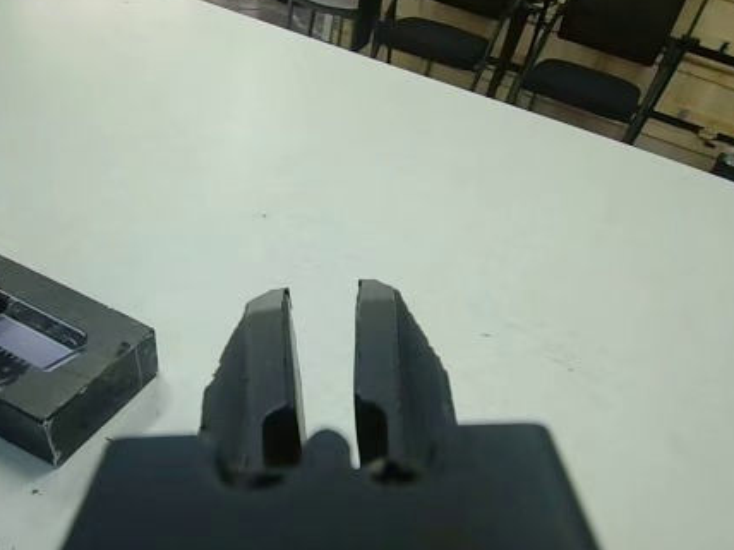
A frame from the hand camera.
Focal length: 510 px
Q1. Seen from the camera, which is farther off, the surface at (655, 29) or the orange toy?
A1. I can't answer that: there isn't an orange toy in the photo.

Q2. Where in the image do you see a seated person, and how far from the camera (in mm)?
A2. I can't see the seated person here.

Q3. depth from camera for the surface at (645, 302)
In mm, please.
A3. 329 millimeters.

Q4. How far does the camera sit from the box? In mm, please.
A4. 165 millimeters.

